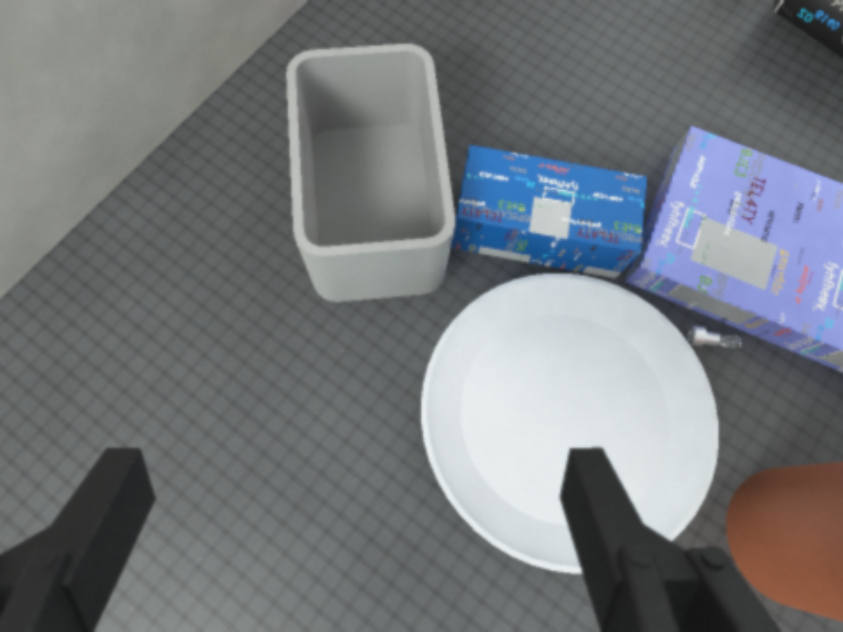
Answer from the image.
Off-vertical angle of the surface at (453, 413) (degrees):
68
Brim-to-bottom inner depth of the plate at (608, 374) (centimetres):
1.1
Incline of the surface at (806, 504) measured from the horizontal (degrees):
90
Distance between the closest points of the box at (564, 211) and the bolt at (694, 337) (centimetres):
5.3
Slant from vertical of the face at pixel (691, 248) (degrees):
90
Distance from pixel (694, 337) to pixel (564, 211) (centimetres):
11.1
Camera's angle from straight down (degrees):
18
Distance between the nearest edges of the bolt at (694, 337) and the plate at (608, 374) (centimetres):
0.8
